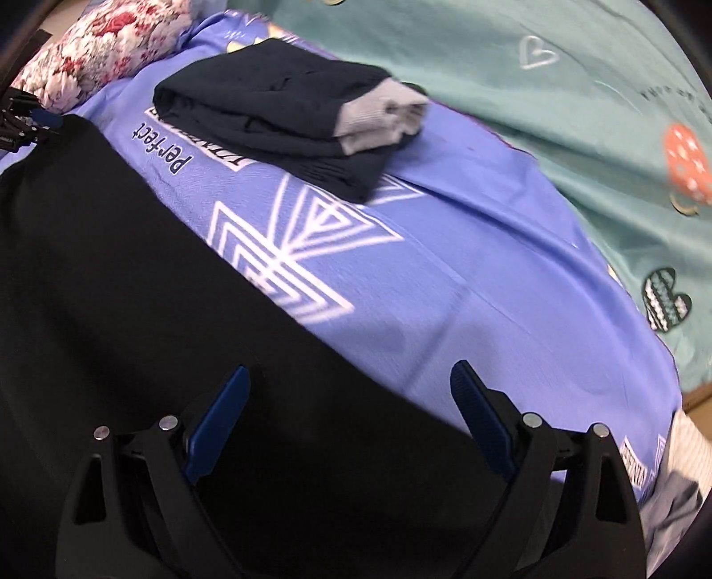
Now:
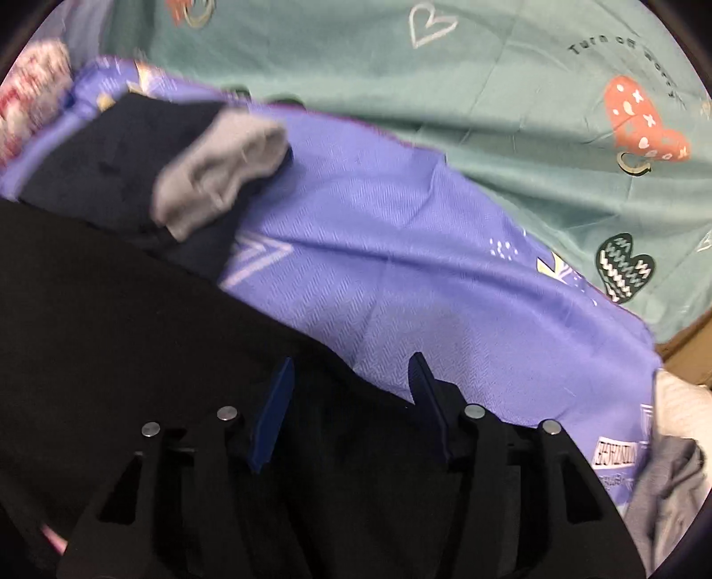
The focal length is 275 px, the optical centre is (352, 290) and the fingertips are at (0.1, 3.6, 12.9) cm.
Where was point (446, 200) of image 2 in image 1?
[535, 195]
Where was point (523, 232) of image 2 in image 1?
[588, 241]
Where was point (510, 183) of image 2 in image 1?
[584, 198]
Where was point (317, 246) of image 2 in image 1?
[443, 198]
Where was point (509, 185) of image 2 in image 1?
[583, 199]
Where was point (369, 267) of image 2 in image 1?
[479, 224]
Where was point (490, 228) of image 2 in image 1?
[564, 229]
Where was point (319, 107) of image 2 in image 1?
[439, 100]
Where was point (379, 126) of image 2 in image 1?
[486, 126]
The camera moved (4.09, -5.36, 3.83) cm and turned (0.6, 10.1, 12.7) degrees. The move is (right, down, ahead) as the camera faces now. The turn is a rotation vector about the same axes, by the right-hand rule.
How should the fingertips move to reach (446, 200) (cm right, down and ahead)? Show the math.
In image 1: (535, 195)
Lens distortion: too large to triangulate
Estimated depth ~ 21.0 cm
Right of the camera ~ 7.8 cm
Down from the camera ~ -7.5 cm
From the fingertips = (right, down, depth) - fingertips = (7.8, -7.5, 21.0) - (0.1, 3.6, 12.9) = (7.7, -11.1, 8.1) cm
Between the fingers? no
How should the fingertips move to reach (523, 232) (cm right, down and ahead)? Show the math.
In image 1: (588, 241)
Lens distortion: too large to triangulate
Estimated depth ~ 23.6 cm
Right of the camera ~ 17.4 cm
Down from the camera ~ -5.9 cm
From the fingertips = (right, down, depth) - fingertips = (17.4, -5.9, 23.6) - (0.1, 3.6, 12.9) = (17.3, -9.5, 10.7) cm
Between the fingers? no
